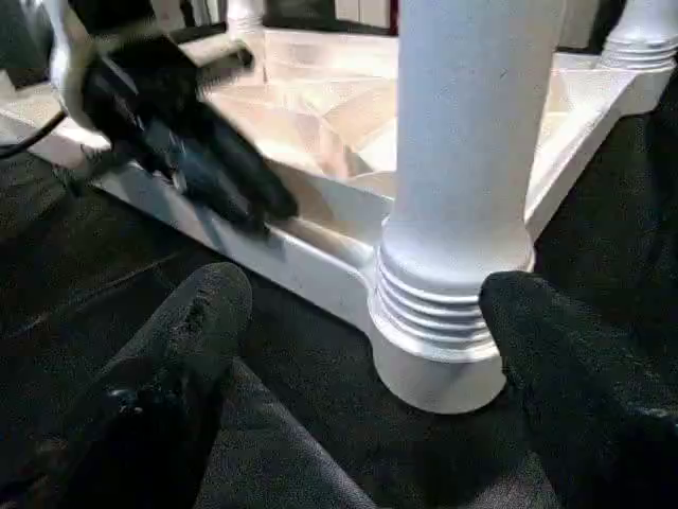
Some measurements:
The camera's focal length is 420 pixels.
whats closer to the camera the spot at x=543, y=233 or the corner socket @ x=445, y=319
the corner socket @ x=445, y=319
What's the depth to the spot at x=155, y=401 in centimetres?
The depth is 6.1 cm.
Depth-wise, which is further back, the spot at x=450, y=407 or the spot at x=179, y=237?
The spot at x=179, y=237.
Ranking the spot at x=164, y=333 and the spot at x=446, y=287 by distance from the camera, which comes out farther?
Probably the spot at x=446, y=287.
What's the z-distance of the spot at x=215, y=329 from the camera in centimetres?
Approximately 8.0 cm.
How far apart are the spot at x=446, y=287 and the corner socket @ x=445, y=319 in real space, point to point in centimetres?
The distance is about 1.2 cm.
